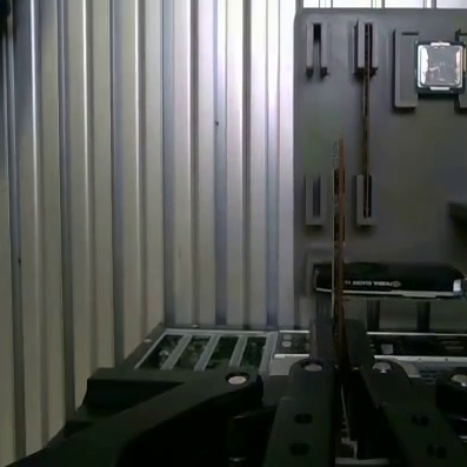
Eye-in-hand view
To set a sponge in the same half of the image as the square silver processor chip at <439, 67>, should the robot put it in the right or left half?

right

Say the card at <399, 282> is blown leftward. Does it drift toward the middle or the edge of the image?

the middle

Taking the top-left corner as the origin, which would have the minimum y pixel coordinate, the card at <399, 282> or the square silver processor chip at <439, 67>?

the square silver processor chip

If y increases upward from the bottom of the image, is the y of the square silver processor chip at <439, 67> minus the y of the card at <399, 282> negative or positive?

positive

